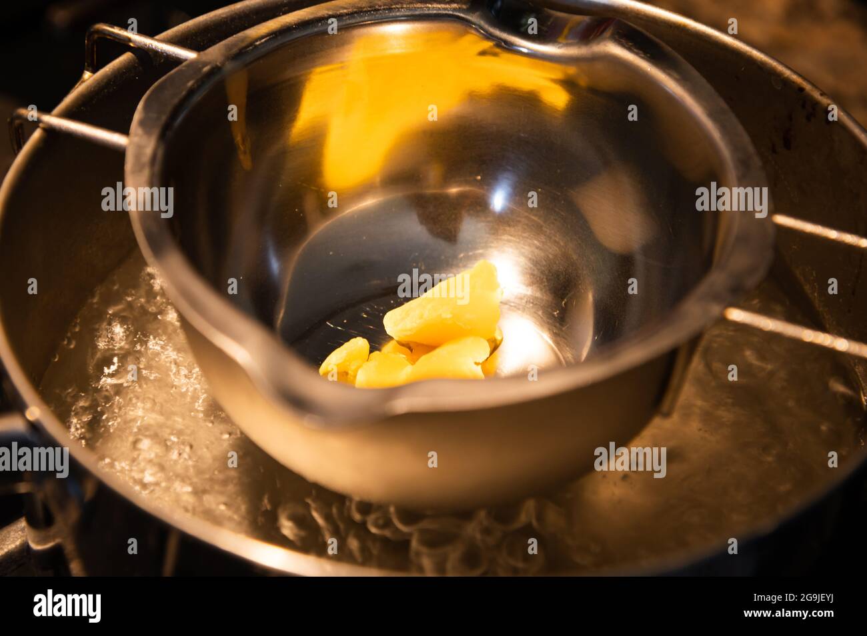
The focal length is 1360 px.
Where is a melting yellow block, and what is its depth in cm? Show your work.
Location: (451, 309)
Opposite edges: (389, 335), (501, 289)
Size in pixels = √((501 - 389)² + (335 - 289)²) = 121 px
Actual size ≈ 2.9 cm
Depth = focal length · actual size / size in pixels = 1360 · 2.9 / 121 = 32.6 cm
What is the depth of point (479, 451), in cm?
26.0
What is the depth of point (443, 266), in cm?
35.8
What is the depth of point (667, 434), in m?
0.319
